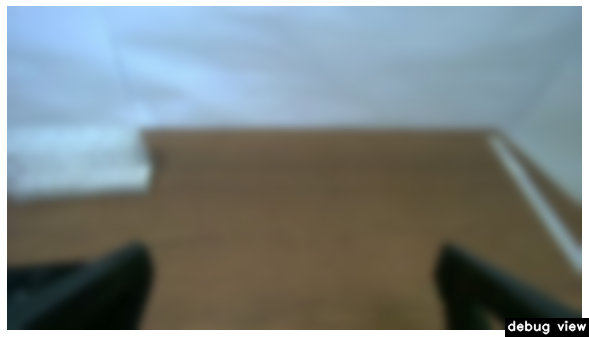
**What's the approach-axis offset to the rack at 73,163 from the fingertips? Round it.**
Approx. 28 centimeters

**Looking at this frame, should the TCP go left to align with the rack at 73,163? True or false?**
True

